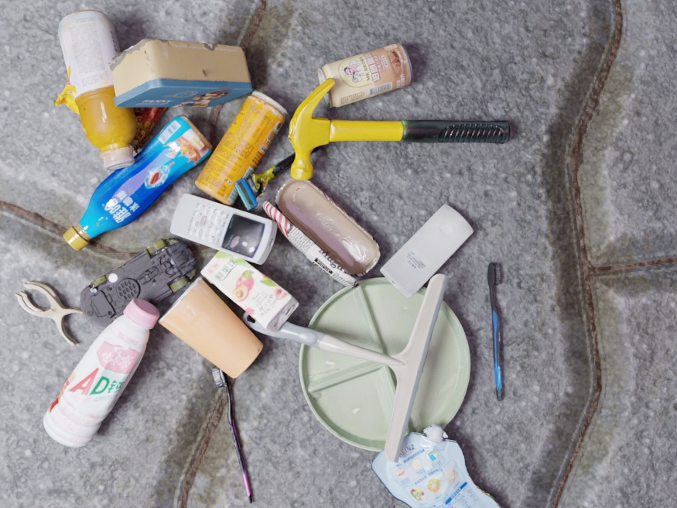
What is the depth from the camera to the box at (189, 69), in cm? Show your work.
Opposite edges: (111, 74), (250, 74)
True span across the view ~ 17.0 cm
Apparent span = 250 - 111 = 139 px
Focal length ~ 710 px
Distance from the camera = focal length * true span / apparent span = 710 * 17.0 / 139 = 86.8 cm
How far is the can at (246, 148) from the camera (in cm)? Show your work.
Opposite edges: (272, 99), (211, 197)
True span across the view ~ 15.1 cm
Apparent span = sqrt((272 - 211)**2 + (197 - 99)**2) = 115 px
Distance from the camera = focal length * true span / apparent span = 710 * 15.1 / 115 = 93.2 cm
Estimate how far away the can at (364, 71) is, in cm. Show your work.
Opposite edges: (319, 80), (407, 54)
True span across the view ~ 12.2 cm
Apparent span = sqrt((407 - 319)**2 + (80 - 54)**2) = 92 px
Distance from the camera = focal length * true span / apparent span = 710 * 12.2 / 92 = 94.2 cm
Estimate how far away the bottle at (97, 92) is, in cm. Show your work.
Opposite edges: (73, 13), (110, 172)
True span across the view ~ 20.1 cm
Apparent span = sqrt((110 - 73)**2 + (172 - 13)**2) = 163 px
Distance from the camera = focal length * true span / apparent span = 710 * 20.1 / 163 = 87.6 cm
